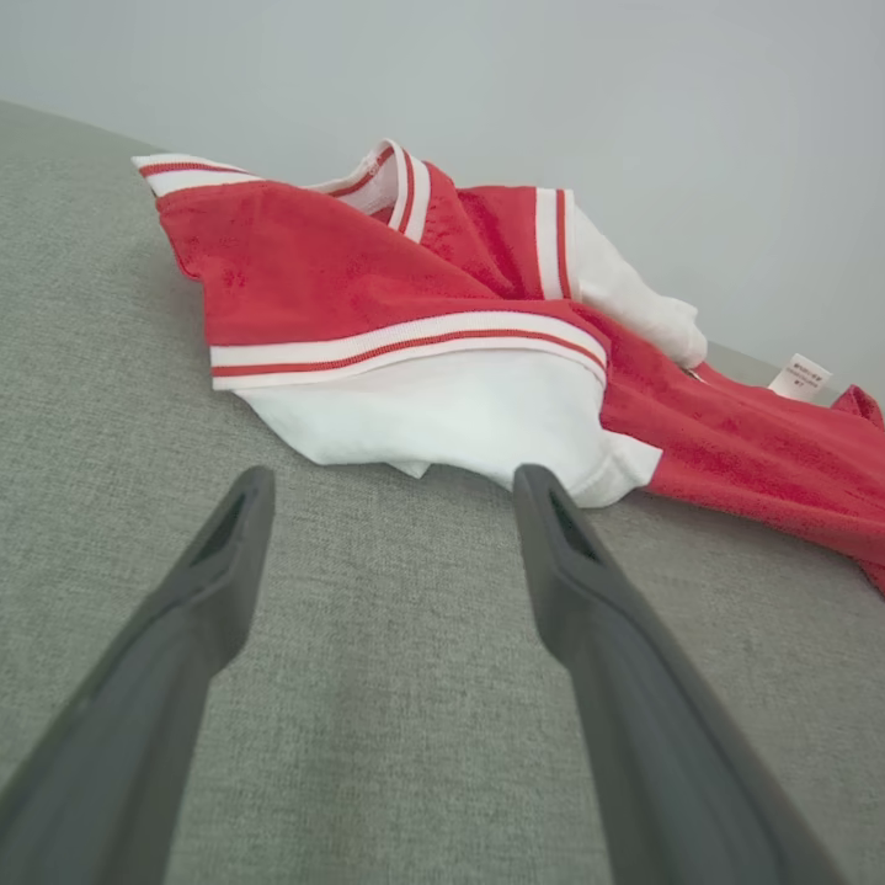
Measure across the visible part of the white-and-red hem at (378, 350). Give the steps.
True size ≈ 14.3 cm
Endpoints: (210, 352), (602, 348)
Apparent size = √((602 - 210)² + (352 - 348)²) = 392 px
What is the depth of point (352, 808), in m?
0.14
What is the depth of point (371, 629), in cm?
16.4
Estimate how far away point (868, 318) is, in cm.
69.3
